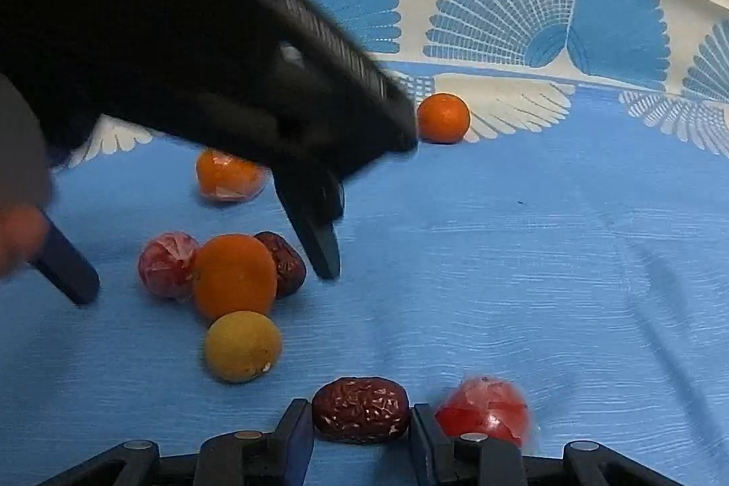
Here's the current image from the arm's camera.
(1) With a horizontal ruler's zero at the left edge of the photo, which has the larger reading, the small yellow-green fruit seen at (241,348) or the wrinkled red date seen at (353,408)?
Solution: The wrinkled red date
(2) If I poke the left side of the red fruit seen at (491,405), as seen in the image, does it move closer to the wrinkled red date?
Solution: No
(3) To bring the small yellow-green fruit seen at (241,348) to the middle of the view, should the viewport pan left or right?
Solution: Left
